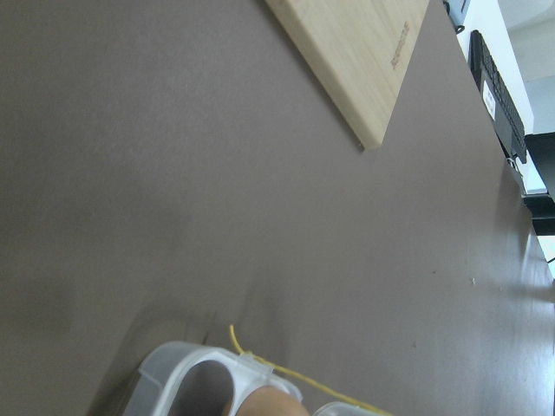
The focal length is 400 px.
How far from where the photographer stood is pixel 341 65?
0.333 metres

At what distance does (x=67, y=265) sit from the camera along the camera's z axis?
18.7cm

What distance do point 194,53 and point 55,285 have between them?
15.3cm

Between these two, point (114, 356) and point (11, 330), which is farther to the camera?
point (114, 356)

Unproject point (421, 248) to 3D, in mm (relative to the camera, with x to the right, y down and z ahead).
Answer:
(166, 44, 468)

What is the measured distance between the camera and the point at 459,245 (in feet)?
1.838

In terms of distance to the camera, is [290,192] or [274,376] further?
[290,192]

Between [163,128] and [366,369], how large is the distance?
27.9 centimetres

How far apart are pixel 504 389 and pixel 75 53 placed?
78.2 centimetres

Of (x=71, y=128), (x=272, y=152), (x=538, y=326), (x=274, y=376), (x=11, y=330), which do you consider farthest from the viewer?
(x=538, y=326)

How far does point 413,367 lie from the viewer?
439mm

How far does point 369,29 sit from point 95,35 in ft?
0.844

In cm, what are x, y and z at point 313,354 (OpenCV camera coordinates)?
(2.8, 11.2, 31.5)

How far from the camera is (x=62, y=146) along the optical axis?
18.8 centimetres

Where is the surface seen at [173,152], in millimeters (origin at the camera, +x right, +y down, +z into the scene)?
(-60, -33, 231)

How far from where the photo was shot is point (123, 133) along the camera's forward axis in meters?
0.210

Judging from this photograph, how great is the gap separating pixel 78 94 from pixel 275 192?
0.143m

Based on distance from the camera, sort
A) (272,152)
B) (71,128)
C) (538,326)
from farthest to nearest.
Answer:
(538,326) → (272,152) → (71,128)

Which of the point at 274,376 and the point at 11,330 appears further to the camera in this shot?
the point at 274,376

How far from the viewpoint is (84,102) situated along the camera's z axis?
196 millimetres

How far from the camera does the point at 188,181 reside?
9.38 inches

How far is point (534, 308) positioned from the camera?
88.0 centimetres

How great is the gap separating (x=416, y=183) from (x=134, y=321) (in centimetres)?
36.2
